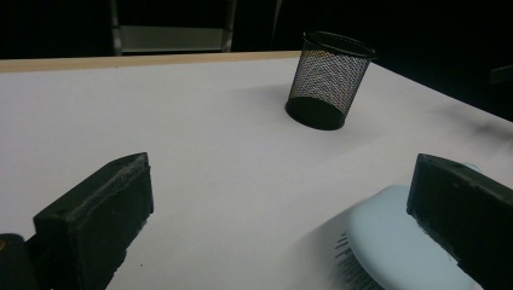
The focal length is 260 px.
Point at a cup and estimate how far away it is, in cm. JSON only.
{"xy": [330, 80], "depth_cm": 29.7}
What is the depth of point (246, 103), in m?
0.351
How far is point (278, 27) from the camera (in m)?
1.737
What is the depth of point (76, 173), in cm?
20.2
